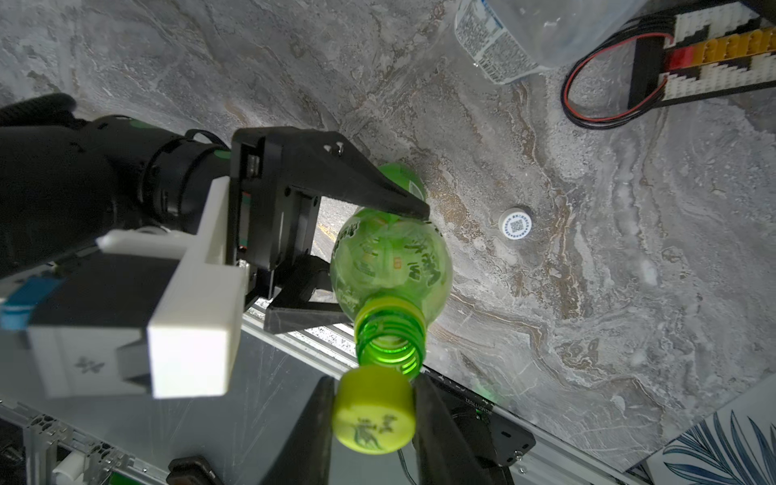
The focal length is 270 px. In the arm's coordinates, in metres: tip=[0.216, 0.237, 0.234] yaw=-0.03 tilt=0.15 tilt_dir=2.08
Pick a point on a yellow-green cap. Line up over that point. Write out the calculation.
Yellow-green cap: pixel (369, 428)
Going straight down, the gripper lands at: (377, 392)
Offset right in the picture ≈ -0.001 m
Offset up in the picture ≈ 0.002 m
Picture right, in the arm's axes = (cos(yaw), sin(yaw)) = (cos(-0.03), sin(-0.03)) = (1.000, -0.030)
Picture up, in the arm's axes = (-sin(yaw), cos(yaw)) = (0.030, 1.000)
Move = offset right · picture right + offset up · picture up = -0.001 · (1.000, -0.030) + 0.002 · (0.030, 1.000) = (-0.001, 0.002) m
Target = tip + move = (0.216, 0.237) + (-0.001, 0.002) = (0.215, 0.239) m
Length of the move = √((-0.001)² + 0.002²) = 0.002 m
Already lined up (within 0.02 m)? 0.002 < 0.02, so yes
